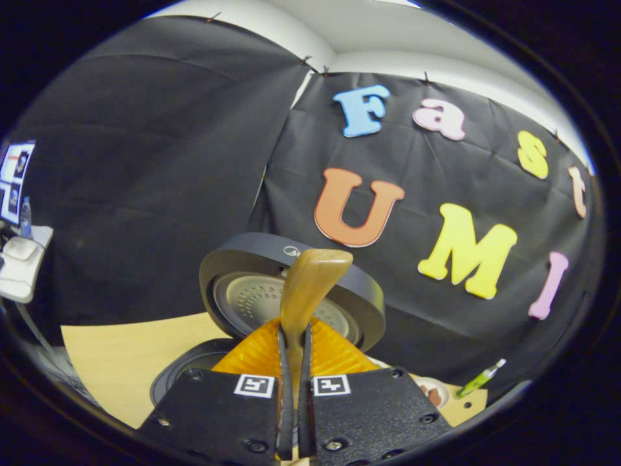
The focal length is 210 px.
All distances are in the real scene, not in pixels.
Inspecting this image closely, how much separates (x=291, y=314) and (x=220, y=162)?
90.9cm

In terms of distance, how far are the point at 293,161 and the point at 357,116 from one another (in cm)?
35.1

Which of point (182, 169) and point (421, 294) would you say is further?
point (182, 169)

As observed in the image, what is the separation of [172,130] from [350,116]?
0.800 m

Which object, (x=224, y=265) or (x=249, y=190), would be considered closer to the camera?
(x=224, y=265)

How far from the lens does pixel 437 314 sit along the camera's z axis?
0.588 meters

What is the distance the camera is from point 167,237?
0.887 m

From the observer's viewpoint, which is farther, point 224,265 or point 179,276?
point 179,276

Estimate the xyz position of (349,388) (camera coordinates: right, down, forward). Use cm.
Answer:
(1.7, 6.5, 5.5)

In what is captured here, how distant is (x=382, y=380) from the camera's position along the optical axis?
5.7 cm

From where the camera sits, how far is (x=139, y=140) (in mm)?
582

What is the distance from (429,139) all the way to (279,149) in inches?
24.42

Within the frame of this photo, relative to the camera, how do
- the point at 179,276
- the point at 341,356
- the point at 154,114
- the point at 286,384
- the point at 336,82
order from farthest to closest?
the point at 179,276 → the point at 336,82 → the point at 154,114 → the point at 341,356 → the point at 286,384

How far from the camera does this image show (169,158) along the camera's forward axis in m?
0.748

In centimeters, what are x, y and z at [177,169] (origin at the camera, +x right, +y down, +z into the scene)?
(-62.6, -35.0, 80.2)

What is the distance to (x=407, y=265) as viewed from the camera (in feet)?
2.204

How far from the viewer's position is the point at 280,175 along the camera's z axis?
0.799m

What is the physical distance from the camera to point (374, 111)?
2.287 feet

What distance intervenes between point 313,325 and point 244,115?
1000 millimetres

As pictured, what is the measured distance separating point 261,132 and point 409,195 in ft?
2.195

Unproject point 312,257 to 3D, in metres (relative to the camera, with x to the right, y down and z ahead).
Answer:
(0.001, 0.014, 0.103)

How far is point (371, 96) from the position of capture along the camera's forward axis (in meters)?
0.696

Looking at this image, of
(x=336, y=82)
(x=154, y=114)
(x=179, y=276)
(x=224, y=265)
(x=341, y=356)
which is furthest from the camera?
(x=179, y=276)
